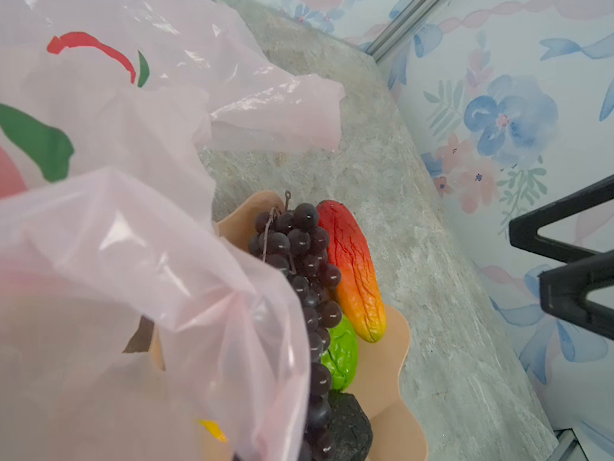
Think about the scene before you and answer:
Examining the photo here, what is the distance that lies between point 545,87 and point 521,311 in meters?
0.351

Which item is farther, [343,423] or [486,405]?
[486,405]

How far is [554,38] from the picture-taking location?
0.658 metres

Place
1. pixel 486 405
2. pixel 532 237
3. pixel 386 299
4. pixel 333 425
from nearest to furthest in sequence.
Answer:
1. pixel 532 237
2. pixel 333 425
3. pixel 386 299
4. pixel 486 405

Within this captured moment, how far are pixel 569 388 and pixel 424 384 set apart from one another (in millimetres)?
332

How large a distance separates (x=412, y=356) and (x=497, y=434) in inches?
6.27

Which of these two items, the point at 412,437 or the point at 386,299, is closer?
the point at 412,437

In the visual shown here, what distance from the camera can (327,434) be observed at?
0.270 metres

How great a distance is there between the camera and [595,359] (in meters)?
0.647

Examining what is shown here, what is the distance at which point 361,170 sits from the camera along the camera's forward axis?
60.2 cm

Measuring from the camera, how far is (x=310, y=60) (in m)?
0.649

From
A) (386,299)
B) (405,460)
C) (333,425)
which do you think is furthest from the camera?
(386,299)

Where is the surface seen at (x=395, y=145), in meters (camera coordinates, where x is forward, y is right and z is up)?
(0.713, 0.154, 0.144)

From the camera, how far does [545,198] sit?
68.1cm

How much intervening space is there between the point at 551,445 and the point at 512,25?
621 millimetres

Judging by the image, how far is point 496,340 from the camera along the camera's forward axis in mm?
645

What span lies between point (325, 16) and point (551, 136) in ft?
1.438

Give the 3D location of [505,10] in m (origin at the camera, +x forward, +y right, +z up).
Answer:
(0.706, 0.347, 0.366)

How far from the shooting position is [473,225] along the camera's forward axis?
0.764 m

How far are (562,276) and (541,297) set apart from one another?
0.045 feet

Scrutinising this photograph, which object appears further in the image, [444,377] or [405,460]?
[444,377]

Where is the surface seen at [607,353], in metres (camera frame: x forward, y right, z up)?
(0.637, 0.437, -0.165)

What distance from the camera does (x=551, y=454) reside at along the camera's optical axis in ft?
1.998
